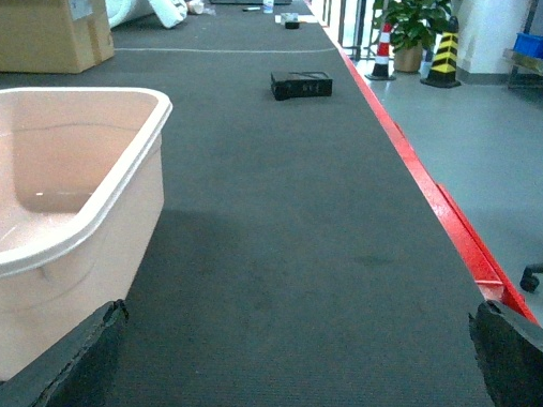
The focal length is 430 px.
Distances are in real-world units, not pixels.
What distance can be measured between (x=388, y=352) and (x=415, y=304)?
0.07 meters

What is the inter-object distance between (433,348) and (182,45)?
1.48 metres

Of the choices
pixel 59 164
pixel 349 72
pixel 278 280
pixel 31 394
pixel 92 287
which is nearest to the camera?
pixel 31 394

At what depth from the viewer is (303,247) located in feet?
1.61

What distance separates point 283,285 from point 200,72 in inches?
37.21

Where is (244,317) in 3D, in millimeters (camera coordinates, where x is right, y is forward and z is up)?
(-25, 394, -106)

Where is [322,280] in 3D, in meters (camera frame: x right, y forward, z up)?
(0.053, 0.444, -0.080)

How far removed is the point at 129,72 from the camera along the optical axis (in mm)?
1218

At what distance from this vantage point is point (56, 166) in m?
0.52

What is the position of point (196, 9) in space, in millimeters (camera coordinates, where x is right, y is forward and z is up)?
(-420, 2395, 1083)

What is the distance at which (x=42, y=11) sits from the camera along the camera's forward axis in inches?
43.36

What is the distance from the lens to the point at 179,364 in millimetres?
348

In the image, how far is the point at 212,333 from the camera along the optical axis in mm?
377

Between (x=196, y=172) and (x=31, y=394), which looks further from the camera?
(x=196, y=172)

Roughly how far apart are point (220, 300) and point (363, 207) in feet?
0.84

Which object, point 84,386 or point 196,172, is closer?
point 84,386

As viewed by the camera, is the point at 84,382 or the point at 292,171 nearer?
the point at 84,382

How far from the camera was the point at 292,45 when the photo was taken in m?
1.60

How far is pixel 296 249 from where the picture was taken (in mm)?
489

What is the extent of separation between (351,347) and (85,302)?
8.69 inches

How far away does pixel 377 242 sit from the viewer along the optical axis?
50.7 centimetres

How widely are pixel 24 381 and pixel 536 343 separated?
0.09m

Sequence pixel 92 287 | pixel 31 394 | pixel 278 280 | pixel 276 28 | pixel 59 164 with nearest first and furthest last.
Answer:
1. pixel 31 394
2. pixel 92 287
3. pixel 278 280
4. pixel 59 164
5. pixel 276 28
